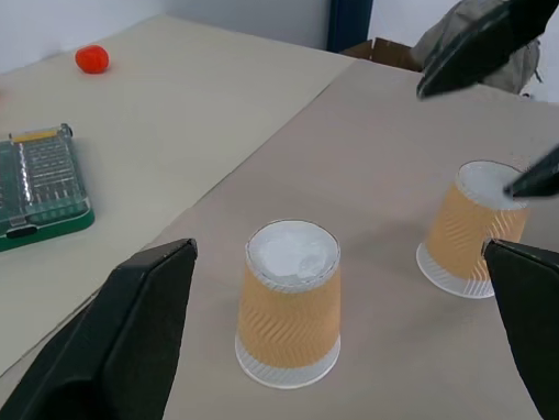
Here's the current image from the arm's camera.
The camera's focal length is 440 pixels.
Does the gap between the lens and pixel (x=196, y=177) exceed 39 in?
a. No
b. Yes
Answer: a
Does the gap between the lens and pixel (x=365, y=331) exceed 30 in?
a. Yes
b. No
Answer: b
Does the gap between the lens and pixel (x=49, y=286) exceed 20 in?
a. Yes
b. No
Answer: b
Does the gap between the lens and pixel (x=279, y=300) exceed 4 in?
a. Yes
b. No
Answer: a
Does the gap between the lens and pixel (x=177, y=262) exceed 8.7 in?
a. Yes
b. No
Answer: b
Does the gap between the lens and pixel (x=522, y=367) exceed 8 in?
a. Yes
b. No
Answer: b
